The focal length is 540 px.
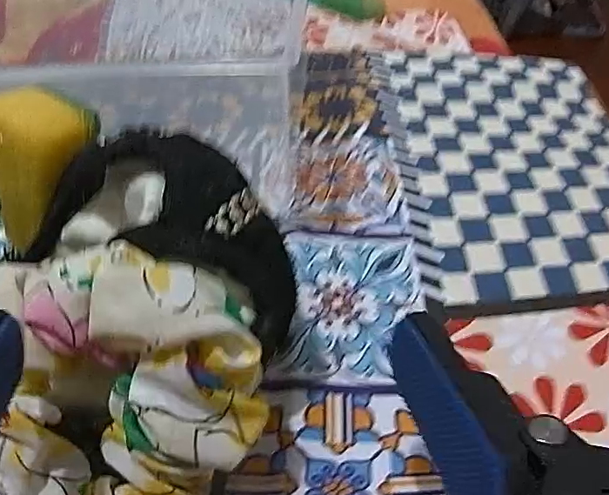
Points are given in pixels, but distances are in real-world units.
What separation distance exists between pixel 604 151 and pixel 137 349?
24.8 cm

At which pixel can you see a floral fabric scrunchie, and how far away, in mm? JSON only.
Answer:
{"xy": [133, 389], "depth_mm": 121}

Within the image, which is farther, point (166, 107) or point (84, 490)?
point (166, 107)

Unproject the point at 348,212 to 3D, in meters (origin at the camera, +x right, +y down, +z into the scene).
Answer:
(0.018, -0.014, 0.225)

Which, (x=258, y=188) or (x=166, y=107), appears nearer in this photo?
(x=166, y=107)

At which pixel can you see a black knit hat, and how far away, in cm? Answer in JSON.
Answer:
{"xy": [220, 205], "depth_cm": 13.8}

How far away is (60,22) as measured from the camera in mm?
331

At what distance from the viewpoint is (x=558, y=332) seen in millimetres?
181

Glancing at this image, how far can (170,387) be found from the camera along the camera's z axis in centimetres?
11.9

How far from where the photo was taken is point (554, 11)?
1319 millimetres

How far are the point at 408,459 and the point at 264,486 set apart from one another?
0.043 m

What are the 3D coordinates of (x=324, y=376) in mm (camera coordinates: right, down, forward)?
(7, 42, 172)

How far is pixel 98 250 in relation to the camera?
5.00 inches

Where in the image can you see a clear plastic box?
(81, 40)

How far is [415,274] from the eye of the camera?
0.670 ft

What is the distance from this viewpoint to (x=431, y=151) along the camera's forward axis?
0.256 m

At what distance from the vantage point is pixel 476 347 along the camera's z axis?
0.589 feet

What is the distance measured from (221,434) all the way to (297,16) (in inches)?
6.18

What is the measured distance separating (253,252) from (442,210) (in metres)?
0.115

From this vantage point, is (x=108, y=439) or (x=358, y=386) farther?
(x=358, y=386)
